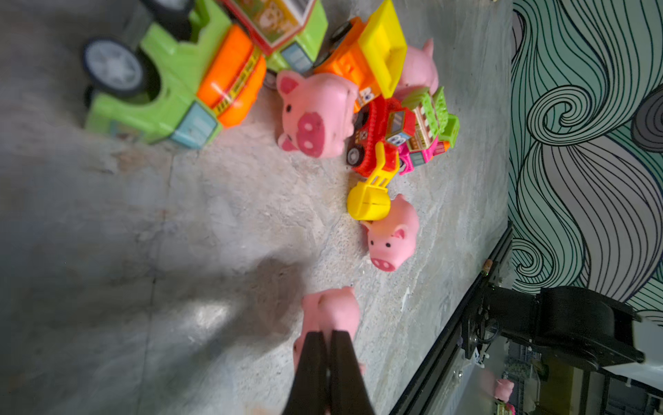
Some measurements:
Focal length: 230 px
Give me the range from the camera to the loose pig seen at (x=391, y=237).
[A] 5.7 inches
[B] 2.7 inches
A
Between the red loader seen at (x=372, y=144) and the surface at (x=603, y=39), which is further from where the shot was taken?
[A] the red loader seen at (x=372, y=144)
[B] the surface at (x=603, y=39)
B
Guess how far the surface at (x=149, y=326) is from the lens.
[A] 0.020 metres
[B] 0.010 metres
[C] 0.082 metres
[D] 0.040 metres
C
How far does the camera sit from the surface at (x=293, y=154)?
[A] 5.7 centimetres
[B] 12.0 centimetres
B
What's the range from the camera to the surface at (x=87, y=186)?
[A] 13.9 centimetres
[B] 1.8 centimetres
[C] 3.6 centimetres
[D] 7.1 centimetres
D
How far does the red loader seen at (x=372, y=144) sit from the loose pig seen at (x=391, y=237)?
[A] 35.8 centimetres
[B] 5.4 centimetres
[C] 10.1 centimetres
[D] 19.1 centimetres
B
